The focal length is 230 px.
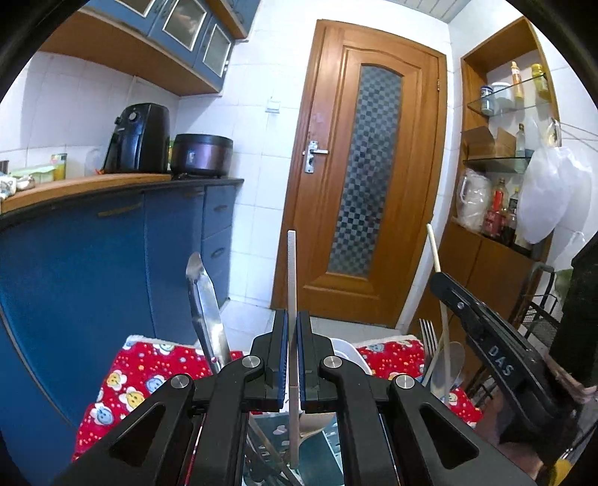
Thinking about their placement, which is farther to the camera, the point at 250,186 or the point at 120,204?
the point at 250,186

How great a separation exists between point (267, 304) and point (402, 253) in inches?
35.95

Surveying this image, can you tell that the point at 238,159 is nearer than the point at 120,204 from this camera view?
No

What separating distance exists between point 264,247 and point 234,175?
1.512 feet

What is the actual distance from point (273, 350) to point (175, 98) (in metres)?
1.588

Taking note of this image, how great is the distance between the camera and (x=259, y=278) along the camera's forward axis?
1437 millimetres

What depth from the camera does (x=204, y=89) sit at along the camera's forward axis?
1008 mm

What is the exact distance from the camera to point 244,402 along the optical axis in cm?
6.1

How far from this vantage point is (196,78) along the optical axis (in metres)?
0.825

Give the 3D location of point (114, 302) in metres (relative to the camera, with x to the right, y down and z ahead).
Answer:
(-0.463, 0.118, 0.453)

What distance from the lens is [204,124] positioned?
45.40 inches

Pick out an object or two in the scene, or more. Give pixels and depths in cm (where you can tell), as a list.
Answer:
- fork (429, 337): 18.4 cm
- glass shelf (501, 101)
- grey stick (292, 284)

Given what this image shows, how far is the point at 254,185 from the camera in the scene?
1257mm

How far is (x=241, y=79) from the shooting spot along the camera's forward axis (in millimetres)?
1047

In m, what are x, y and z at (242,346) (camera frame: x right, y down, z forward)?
(-0.272, 0.467, 1.119)

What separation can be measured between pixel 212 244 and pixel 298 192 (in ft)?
1.744

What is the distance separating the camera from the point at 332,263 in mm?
1344
